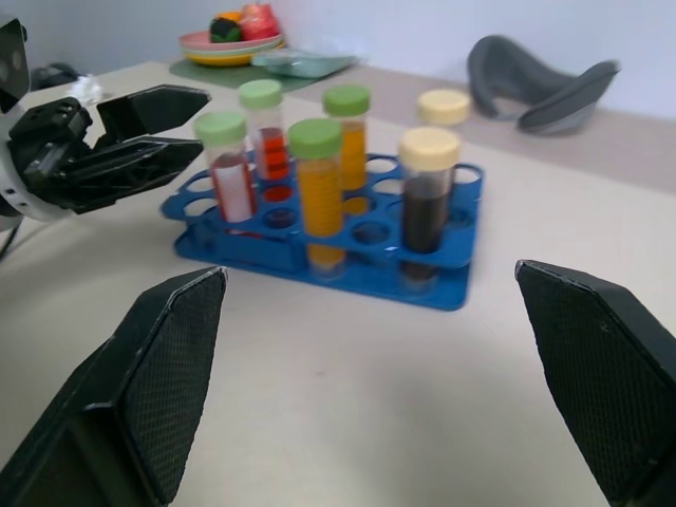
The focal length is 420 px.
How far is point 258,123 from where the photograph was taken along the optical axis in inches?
13.25

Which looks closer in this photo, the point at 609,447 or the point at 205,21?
the point at 609,447

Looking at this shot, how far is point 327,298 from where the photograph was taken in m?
0.31

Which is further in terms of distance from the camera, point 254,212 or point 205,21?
point 205,21

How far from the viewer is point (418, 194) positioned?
25.3cm

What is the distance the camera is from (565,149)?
0.46 m

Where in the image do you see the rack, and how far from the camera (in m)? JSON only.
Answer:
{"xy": [421, 285], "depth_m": 0.293}

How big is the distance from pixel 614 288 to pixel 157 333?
0.08 m

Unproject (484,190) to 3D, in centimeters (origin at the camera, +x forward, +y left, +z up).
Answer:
(40.6, -15.1, 5.9)

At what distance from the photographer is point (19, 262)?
35.8 centimetres

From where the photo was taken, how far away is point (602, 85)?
19.20 inches

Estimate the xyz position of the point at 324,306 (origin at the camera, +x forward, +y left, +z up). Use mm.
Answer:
(301, 3, -40)

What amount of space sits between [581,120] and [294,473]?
1.723 ft

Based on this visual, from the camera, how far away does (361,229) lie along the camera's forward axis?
11.98 inches

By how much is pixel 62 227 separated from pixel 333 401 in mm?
319

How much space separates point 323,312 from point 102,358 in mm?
239

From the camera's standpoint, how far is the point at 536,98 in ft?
1.75

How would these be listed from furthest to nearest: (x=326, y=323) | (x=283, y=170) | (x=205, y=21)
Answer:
(x=205, y=21), (x=283, y=170), (x=326, y=323)
